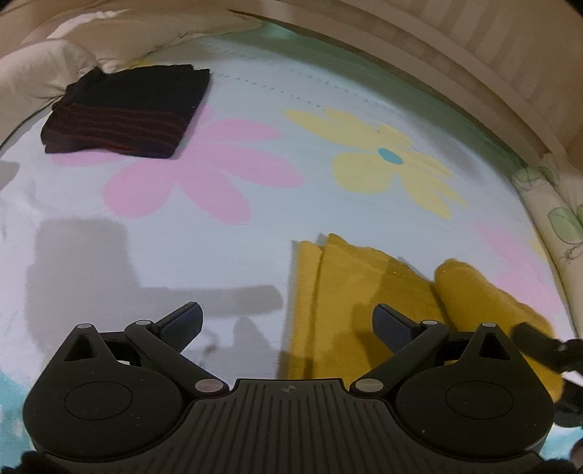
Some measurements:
Do you see a flowered sheet anywhere? (yes/no)
yes
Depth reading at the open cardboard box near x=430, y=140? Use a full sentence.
No open cardboard box in view, so I can't say.
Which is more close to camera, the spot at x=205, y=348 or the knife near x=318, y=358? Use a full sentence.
I don't see any knife in this image.
Where in the image do you see a mustard-yellow knit garment, and how far from the camera (in m)?
x=350, y=292, 0.217 meters
